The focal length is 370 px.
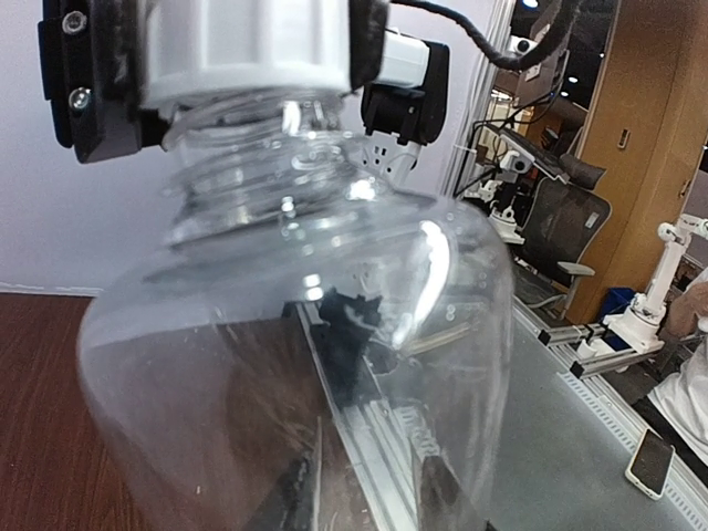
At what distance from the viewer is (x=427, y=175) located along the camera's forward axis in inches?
27.87

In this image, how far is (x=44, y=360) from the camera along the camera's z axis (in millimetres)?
389

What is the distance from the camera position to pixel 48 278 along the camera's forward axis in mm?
539

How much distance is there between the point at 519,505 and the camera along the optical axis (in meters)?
0.378

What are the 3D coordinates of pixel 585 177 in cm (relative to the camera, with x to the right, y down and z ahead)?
(123.1, -55.1, 176.5)

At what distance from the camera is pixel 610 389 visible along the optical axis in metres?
0.630

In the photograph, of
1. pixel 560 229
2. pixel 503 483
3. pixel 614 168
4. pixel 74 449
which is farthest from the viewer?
pixel 614 168

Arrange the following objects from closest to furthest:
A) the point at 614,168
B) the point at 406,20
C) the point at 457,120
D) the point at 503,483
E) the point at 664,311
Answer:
the point at 503,483, the point at 406,20, the point at 457,120, the point at 664,311, the point at 614,168

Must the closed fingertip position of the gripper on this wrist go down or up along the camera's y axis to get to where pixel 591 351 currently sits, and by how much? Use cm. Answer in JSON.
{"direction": "down", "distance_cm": 11.4}

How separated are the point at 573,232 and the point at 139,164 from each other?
205.3cm

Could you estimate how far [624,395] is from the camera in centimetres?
65.5

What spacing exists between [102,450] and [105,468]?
25 mm

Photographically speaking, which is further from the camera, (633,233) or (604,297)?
(604,297)

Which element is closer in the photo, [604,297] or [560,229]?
[560,229]

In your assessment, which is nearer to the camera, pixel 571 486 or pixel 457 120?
pixel 571 486

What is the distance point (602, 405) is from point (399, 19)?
31.42 inches

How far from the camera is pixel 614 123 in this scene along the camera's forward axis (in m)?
2.121

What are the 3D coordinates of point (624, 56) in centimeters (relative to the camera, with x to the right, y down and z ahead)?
(191.7, -161.7, 194.1)

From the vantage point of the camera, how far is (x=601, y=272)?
226.7 cm

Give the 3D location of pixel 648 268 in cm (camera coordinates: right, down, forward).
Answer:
(214.1, -6.6, 223.5)

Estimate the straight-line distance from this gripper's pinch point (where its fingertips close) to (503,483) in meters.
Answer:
0.420

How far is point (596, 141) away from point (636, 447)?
2538 mm

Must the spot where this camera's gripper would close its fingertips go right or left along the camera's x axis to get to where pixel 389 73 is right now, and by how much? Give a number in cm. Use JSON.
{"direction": "right", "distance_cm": 2.5}

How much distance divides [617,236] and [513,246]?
1.451 meters

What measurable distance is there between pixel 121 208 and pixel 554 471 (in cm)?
80.1

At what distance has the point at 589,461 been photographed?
45.2 cm

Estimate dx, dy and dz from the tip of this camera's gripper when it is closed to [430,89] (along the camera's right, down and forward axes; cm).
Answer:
(7.4, -26.3, 28.3)
